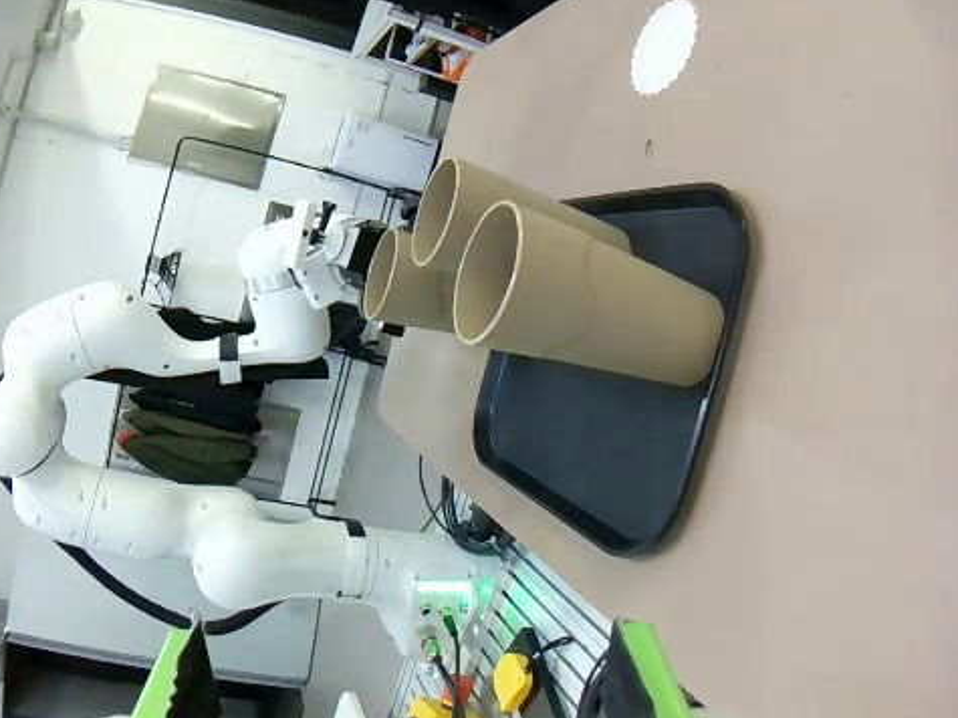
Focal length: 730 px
The width across the cup at x=545, y=291 works out to 7 cm.
The distance separating the tray at x=600, y=444 and the cup at x=545, y=291 is roughly 21 cm.
Looking through the camera, the cup at x=545, y=291 is about 38 cm away.
